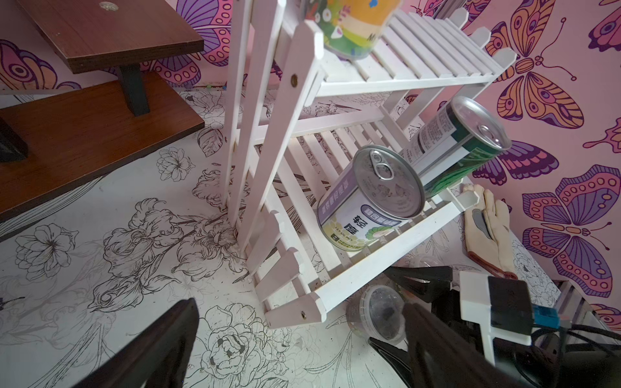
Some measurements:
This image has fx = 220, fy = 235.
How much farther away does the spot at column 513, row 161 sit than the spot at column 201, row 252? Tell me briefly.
11.3 inches, approximately.
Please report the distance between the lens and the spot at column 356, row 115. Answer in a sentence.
Its depth is about 14.2 inches.
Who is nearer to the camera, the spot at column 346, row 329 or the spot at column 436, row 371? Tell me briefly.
Looks like the spot at column 436, row 371.
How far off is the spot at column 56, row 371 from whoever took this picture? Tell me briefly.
8.5 inches.
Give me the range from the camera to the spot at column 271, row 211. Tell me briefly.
Maybe 7.7 inches.
